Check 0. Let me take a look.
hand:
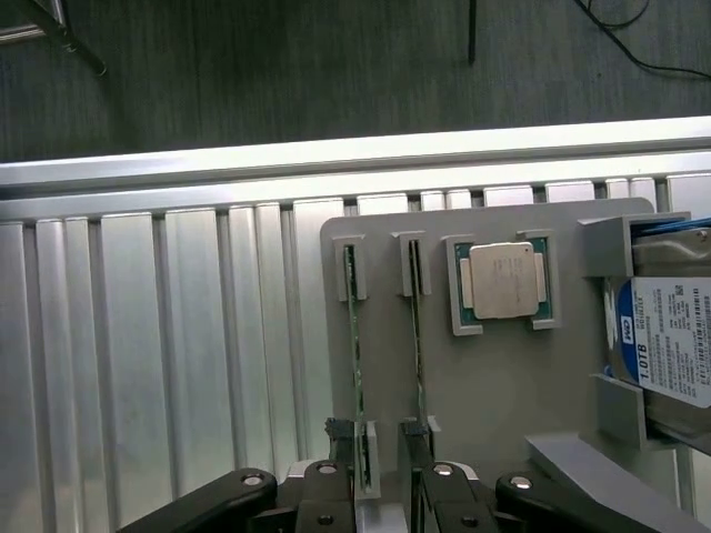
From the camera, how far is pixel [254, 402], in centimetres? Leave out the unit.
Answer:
27
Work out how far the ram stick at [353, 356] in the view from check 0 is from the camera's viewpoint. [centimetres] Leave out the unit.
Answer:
25
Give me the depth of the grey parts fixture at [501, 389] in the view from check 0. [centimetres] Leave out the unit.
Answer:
26
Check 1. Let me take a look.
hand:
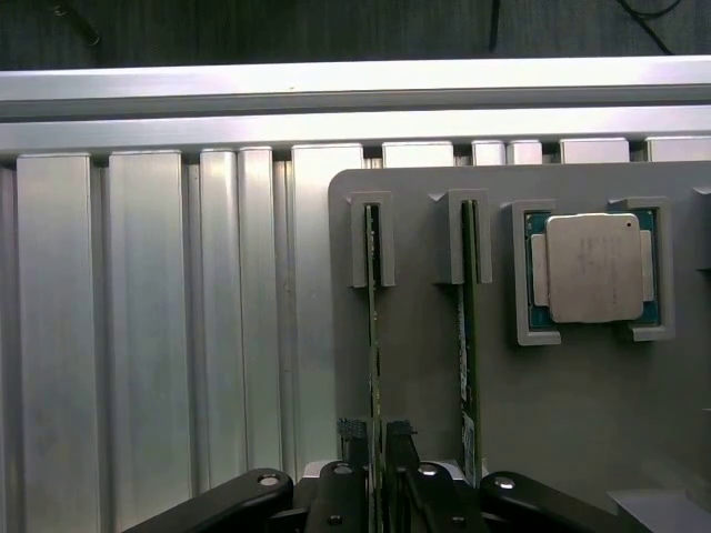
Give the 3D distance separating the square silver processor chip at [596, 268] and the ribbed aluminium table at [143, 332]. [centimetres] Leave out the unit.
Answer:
19
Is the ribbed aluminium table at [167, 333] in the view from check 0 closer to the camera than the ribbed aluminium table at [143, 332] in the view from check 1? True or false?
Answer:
False
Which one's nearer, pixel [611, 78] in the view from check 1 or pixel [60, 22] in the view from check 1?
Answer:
pixel [611, 78] in the view from check 1
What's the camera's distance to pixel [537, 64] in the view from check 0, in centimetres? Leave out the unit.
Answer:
116
